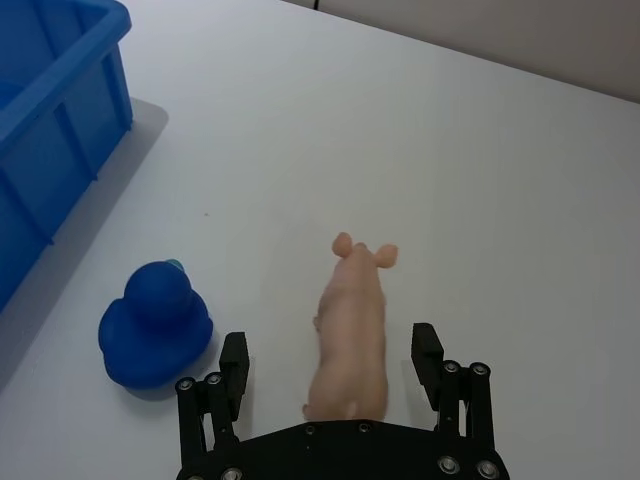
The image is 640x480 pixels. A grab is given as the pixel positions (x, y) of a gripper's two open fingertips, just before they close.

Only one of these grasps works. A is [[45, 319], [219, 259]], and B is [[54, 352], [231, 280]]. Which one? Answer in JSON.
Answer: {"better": "B", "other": "slips"}

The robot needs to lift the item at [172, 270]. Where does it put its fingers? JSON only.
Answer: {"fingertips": [[59, 366], [240, 301]]}

